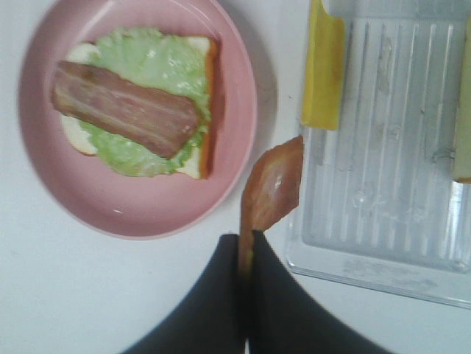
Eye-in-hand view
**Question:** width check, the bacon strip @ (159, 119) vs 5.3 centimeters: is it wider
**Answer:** no

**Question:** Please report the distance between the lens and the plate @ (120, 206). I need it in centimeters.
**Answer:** 31.5 centimeters

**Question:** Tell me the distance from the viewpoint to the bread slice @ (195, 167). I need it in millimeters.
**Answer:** 282 millimeters

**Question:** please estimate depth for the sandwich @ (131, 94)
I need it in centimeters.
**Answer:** 28.5 centimeters

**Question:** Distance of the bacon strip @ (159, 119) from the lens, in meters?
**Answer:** 0.279 meters

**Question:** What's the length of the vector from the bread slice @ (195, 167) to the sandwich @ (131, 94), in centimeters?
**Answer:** 7.5 centimeters

